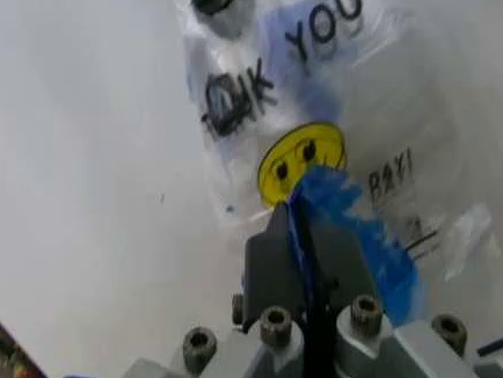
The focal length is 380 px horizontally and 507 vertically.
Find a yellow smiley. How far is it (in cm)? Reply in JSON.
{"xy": [315, 144], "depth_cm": 40.7}
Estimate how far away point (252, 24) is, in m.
0.403
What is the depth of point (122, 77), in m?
0.515
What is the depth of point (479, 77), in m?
0.388
